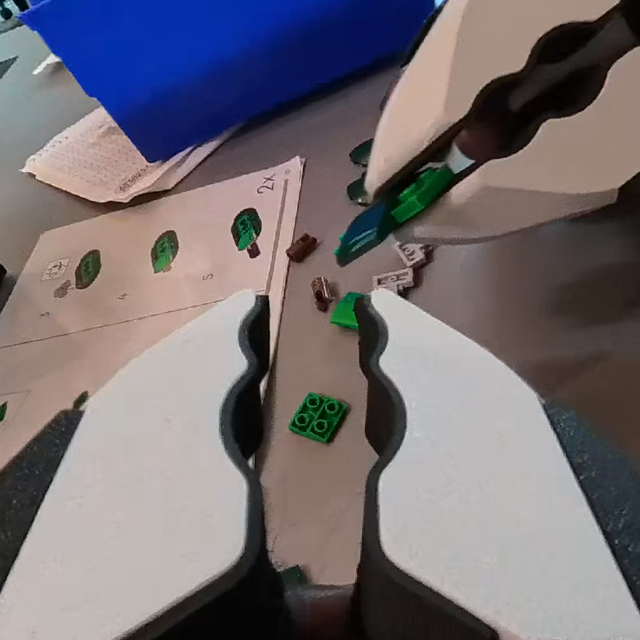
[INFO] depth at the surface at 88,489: 8.0 cm
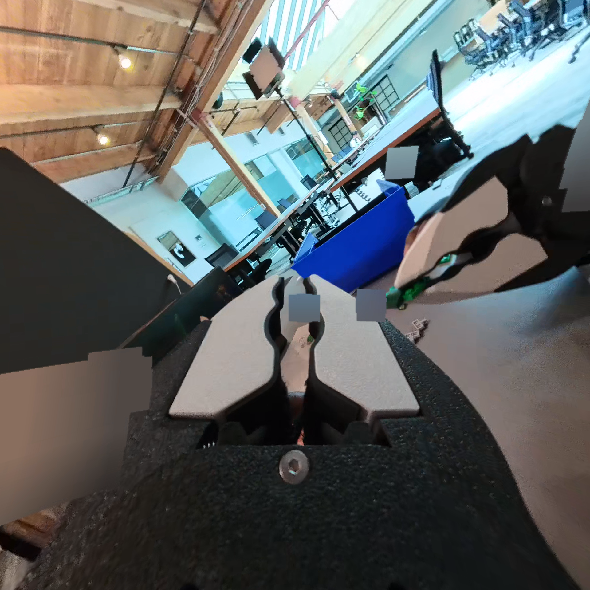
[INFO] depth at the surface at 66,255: 40.1 cm
